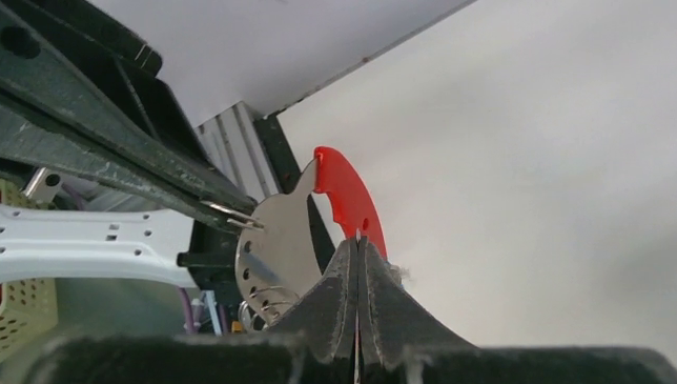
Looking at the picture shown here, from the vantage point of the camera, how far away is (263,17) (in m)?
0.615

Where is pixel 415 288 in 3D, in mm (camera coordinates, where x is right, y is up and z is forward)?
(80, -100, 465)

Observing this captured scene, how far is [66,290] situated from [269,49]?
0.433 metres

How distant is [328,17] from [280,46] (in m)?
0.081

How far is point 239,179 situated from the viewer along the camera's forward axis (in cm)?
63.0

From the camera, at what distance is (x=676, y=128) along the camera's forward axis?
0.447m

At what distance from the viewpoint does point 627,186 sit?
0.437 meters

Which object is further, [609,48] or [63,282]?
[63,282]

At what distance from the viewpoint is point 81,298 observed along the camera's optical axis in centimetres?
61.2

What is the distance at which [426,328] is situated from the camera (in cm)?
7.8

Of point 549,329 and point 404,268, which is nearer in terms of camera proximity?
point 549,329

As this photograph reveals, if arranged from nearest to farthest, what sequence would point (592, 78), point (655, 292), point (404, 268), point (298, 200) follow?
point (298, 200)
point (655, 292)
point (404, 268)
point (592, 78)

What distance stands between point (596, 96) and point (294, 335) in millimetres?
534

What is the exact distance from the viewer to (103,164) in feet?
0.464

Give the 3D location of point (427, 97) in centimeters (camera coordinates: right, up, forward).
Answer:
(11.5, 12.2, 58.3)

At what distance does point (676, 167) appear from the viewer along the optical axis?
428mm

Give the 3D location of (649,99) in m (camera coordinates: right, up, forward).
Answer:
(0.338, 0.101, 0.473)

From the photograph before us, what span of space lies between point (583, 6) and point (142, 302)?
0.674 meters

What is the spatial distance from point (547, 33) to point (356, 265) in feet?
1.852

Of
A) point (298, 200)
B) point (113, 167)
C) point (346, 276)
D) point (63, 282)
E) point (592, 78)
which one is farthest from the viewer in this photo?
point (63, 282)

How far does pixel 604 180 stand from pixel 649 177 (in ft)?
0.132

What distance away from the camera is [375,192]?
54.0 centimetres

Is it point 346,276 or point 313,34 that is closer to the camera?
point 346,276
